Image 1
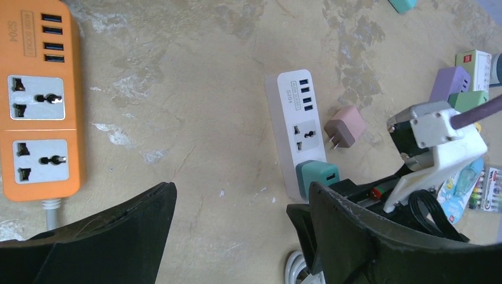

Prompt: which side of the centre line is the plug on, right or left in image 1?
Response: right

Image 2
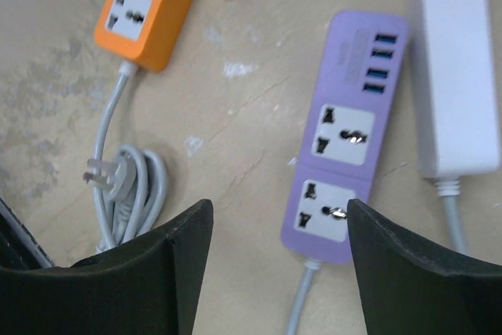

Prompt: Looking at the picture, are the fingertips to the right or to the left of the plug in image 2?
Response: right

